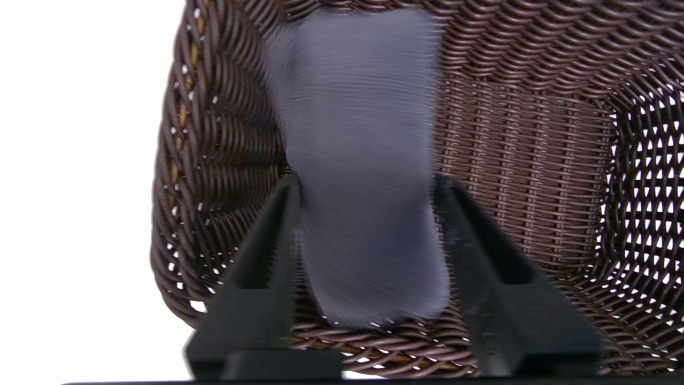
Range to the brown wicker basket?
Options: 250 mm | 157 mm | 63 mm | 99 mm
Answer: 250 mm
